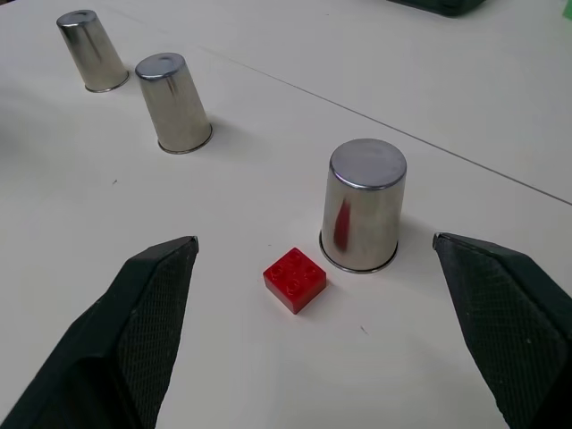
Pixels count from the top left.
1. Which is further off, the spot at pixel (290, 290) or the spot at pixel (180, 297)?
The spot at pixel (290, 290)
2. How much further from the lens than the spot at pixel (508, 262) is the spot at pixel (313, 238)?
Around 6.9 inches
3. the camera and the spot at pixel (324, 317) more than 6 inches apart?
Yes
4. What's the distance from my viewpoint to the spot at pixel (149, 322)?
Around 2.7 inches
